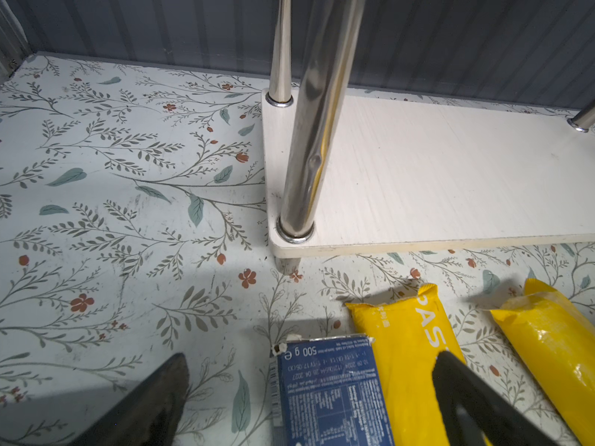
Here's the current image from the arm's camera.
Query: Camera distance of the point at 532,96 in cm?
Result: 55.4
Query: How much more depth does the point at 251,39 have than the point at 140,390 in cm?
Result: 33.9
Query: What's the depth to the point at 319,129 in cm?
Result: 11.7
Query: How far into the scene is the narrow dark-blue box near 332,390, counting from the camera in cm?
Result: 16.6
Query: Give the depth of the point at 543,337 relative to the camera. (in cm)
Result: 20.1
